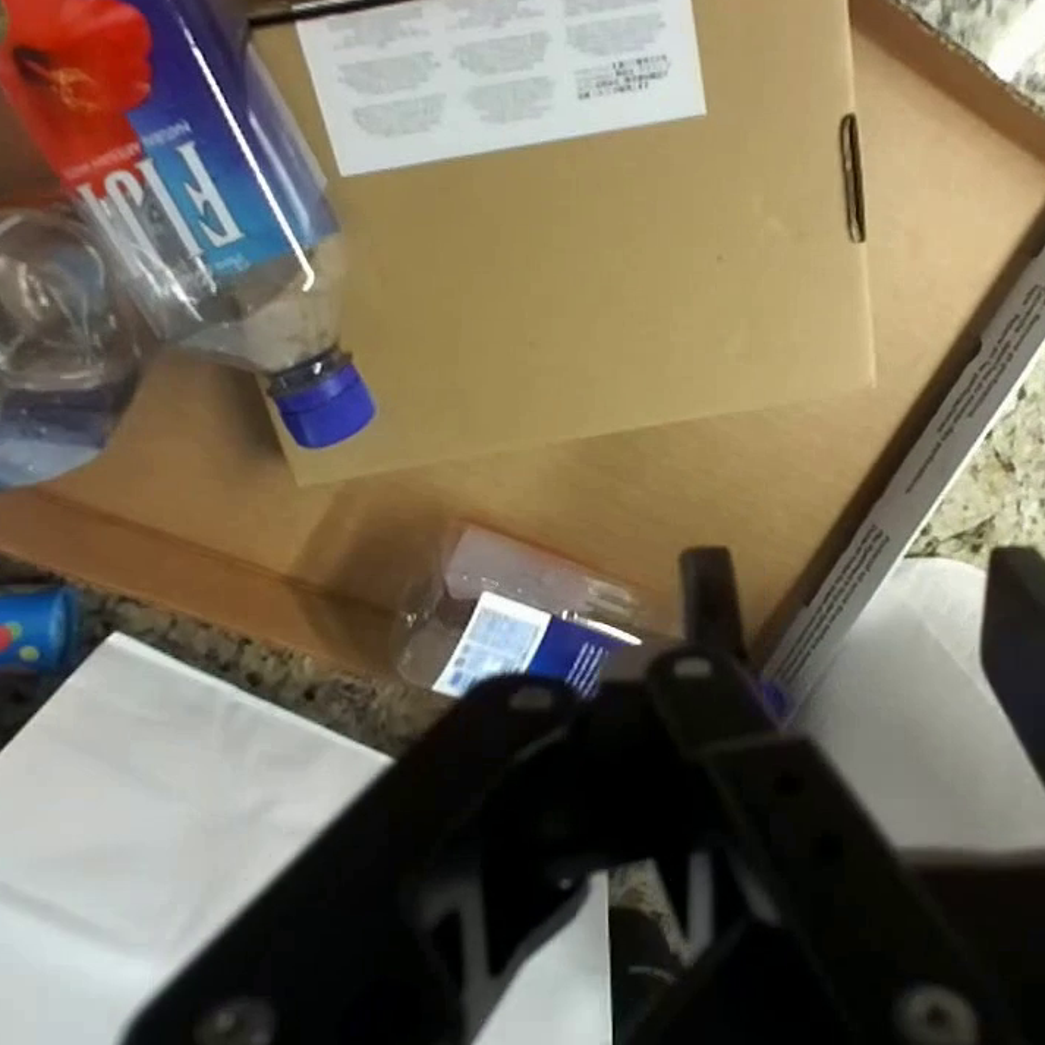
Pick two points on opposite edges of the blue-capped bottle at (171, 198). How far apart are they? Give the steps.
Real span ≈ 6.7 cm
Opposite edges: (106, 241), (292, 121)
Span in pixels = √((292 - 106)² + (241 - 121)²) = 221 px
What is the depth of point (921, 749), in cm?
44.7
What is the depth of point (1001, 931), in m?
0.088
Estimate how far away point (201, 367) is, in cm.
41.7
